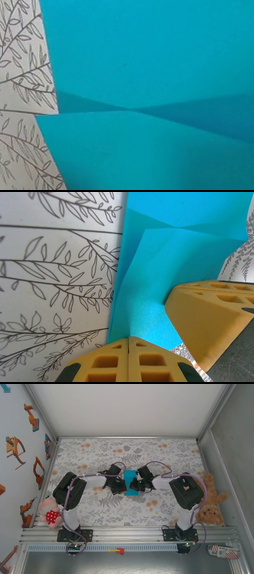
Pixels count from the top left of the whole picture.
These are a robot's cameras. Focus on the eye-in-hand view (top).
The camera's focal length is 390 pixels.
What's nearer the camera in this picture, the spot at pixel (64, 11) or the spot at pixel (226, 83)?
spot at pixel (226, 83)
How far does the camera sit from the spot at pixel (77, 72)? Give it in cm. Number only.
10.5
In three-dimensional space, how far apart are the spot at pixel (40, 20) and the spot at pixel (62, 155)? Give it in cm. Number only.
3.9
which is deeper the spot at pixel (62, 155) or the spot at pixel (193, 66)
spot at pixel (62, 155)
